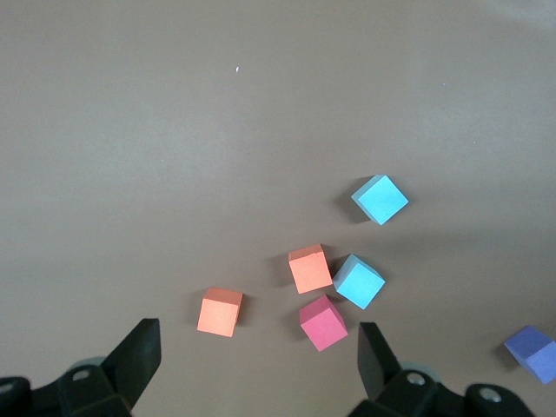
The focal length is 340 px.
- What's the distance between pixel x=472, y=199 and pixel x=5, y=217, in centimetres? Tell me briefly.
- The 3D distance between pixel x=472, y=199 and pixel x=5, y=217 comes to 85.3 cm.
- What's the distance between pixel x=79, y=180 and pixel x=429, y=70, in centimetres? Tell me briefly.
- The 3D distance between pixel x=79, y=180 and pixel x=429, y=70 comes to 64.7 cm.
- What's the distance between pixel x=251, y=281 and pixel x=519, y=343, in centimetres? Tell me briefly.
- The 3D distance between pixel x=251, y=281 and pixel x=519, y=343 comes to 50.9 cm.
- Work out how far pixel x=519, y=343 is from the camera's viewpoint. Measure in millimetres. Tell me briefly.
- In this image, the depth of pixel x=519, y=343 is roughly 618 mm.
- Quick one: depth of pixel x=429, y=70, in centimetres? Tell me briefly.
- The z-distance from the camera to pixel x=429, y=70 is 57.6 cm.
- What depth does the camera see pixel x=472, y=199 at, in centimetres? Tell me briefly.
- The z-distance from the camera to pixel x=472, y=199 is 60.7 cm.
